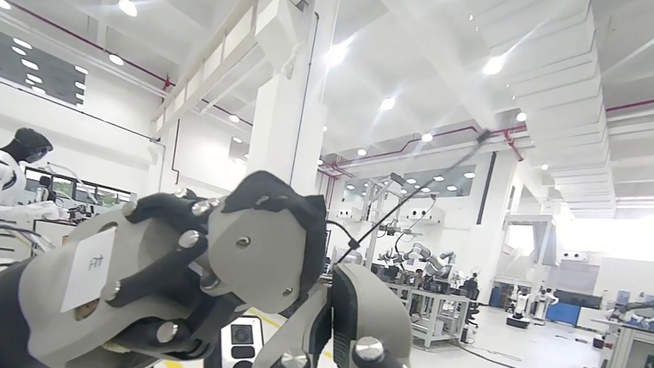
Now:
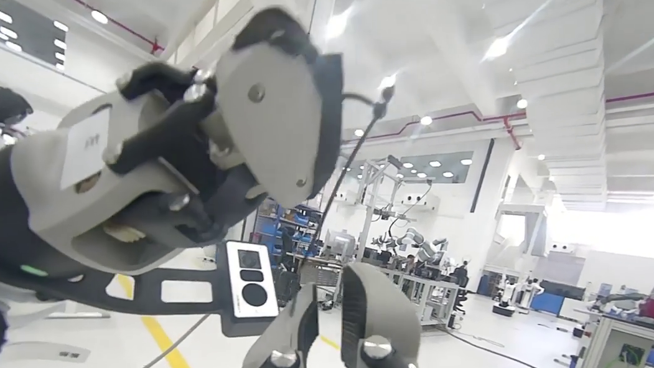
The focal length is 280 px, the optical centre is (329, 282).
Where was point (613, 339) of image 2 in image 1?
[636, 350]
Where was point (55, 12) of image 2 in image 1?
[76, 58]
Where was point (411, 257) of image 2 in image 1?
[419, 271]
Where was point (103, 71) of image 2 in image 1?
[118, 108]
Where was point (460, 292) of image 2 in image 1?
[471, 305]
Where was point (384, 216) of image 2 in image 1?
[390, 232]
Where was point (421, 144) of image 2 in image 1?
[423, 160]
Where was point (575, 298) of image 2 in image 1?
[592, 307]
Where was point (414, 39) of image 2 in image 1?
[410, 63]
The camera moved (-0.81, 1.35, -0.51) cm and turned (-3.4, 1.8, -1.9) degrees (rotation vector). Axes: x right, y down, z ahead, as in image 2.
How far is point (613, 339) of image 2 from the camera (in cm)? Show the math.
In image 1: (636, 350)
Lens distortion: small
Corrected for the turn = (636, 350) rotated by (3.4, -1.8, 1.9) degrees = (611, 340)
Disparity in x = 611 − 613 = -2 px, too small to triangulate
Depth ≈ 234.4 cm
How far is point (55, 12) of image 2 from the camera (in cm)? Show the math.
In image 1: (76, 58)
Lens distortion: small
Corrected for the turn = (76, 58) rotated by (3.4, -1.8, 1.9) degrees = (54, 12)
Disparity in x = 54 − 55 = -1 px, too small to triangulate
Depth ≈ 502.9 cm
